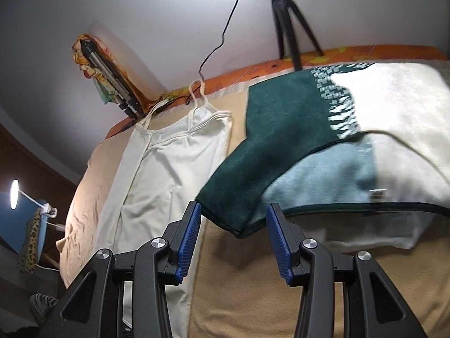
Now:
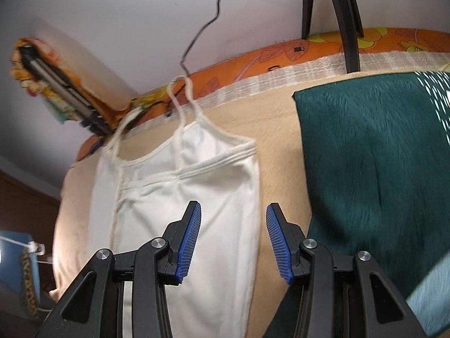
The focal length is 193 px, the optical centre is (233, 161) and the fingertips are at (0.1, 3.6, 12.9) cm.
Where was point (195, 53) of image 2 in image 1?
[208, 66]
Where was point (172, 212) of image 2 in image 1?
[181, 151]
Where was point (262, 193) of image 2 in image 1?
[230, 136]
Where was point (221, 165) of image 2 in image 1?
[212, 123]
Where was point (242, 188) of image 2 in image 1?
[220, 132]
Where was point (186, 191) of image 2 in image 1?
[191, 140]
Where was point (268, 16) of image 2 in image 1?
[255, 44]
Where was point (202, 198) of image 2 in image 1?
[199, 141]
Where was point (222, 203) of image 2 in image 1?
[210, 142]
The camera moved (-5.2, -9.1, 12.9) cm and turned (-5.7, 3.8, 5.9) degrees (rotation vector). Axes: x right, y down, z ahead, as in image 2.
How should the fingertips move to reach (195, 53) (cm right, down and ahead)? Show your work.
Same point in image 1: (208, 66)
Lens distortion: noticeable, but triangulation still works here
With the camera's turn undone = (208, 66) rotated by (5.7, -3.8, -5.9) degrees = (182, 43)
Shift in x = 182 - 195 = -13 px
Pixels from centre = 182 - 233 = -51 px
Depth = (focal length * move right - pixels from centre * move ahead) / shift = (193 * (-5.2) - (-51) * 12.9) / (-13) = (-1003.6 - (-657.9)) / (-13) = -345.7 / (-13) = 26.6 cm
Right of the camera ≈ -6.1 cm
Down from the camera ≈ -16.9 cm
From the fingertips = (right, down, depth) - fingertips = (-6.1, -16.9, 26.6) - (0.1, 3.6, 12.9) = (-6.2, -20.5, 13.7) cm
If I closed now, would that point be between the fingertips? no
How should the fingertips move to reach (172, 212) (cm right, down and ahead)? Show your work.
Same point in image 1: (181, 151)
Lens distortion: small
With the camera's turn undone = (181, 151) rotated by (5.7, -3.8, -5.9) degrees = (165, 137)
Shift in y = 137 - 212 = -75 px
Pixels from centre = 137 - 161 = -24 px
Depth = (focal length * move down - pixels from centre * move ahead) / shift = (193 * (-9.1) - (-24) * 12.9) / (-75) = (-1756.3 - (-309.6)) / (-75) = -1446.7 / (-75) = 19.3 cm
Right of the camera ≈ -6.5 cm
Down from the camera ≈ 5.5 cm
From the fingertips = (right, down, depth) - fingertips = (-6.5, 5.5, 19.3) - (0.1, 3.6, 12.9) = (-6.6, 1.9, 6.4) cm
If I closed now, would that point be between the fingertips? no
